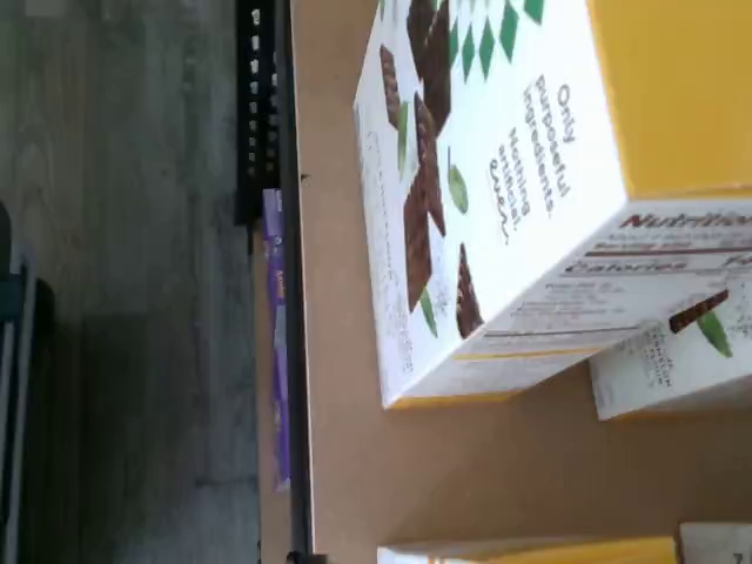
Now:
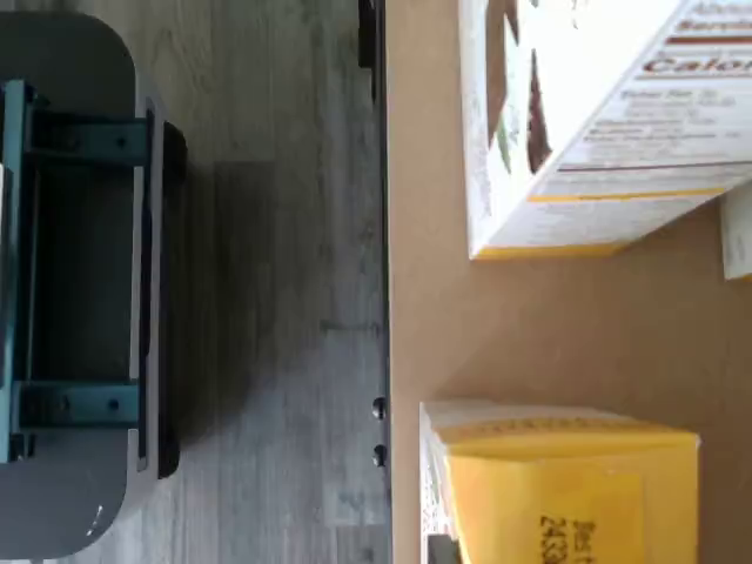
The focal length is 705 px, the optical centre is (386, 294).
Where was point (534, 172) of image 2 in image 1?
[463, 337]
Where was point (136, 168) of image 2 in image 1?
[7, 323]
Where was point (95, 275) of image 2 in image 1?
out of view
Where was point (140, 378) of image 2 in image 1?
[0, 552]
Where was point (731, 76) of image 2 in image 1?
[624, 275]
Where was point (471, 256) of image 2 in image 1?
[386, 406]
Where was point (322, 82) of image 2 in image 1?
[198, 238]
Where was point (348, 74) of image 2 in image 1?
[223, 231]
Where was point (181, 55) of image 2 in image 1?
[51, 211]
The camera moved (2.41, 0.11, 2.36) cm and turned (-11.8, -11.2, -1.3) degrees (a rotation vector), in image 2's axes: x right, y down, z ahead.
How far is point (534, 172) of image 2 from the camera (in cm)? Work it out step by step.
In image 1: (463, 337)
Lens distortion: small
With the camera's turn undone = (463, 337) rotated by (11.8, 11.2, 1.3) degrees = (610, 193)
Parallax in x = 610 − 534 = 76 px
Pixels from centre = 610 − 386 = 224 px
Depth = (focal length × move right − pixels from centre × move ahead) / parallax = (705 × 2.41 − 224 × 2.36) / 76 = (1699.05 − 528.64) / 76 = 1170.41 / 76 = 15.4 cm
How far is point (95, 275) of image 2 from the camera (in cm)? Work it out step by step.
In image 1: out of view, so can't triangulate
Depth by eye ≈ 66.9 cm
